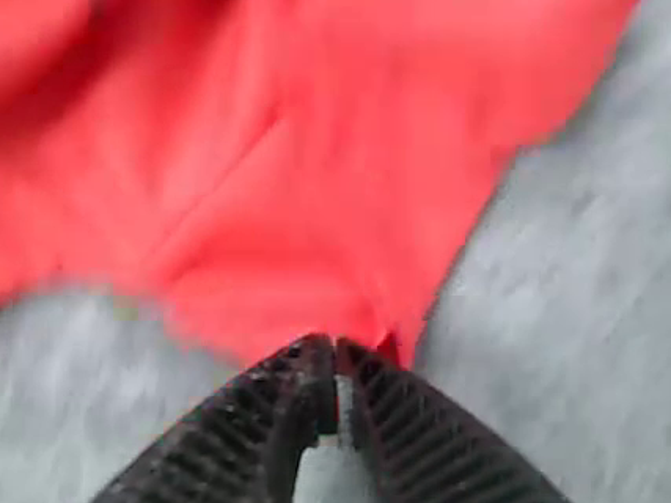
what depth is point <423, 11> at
0.154 m.
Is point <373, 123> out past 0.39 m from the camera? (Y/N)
N.
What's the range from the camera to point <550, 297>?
0.158 m.
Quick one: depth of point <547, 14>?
0.148 m.
